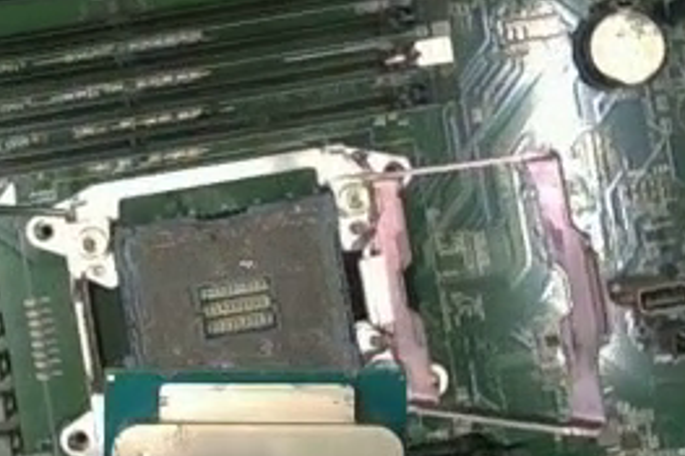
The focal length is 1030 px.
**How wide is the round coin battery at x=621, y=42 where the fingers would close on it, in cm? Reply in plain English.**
Edge to edge, the round coin battery at x=621, y=42 spans 2.5 cm.

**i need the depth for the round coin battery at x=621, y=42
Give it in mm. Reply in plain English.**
The camera sees the round coin battery at x=621, y=42 at a depth of 275 mm.

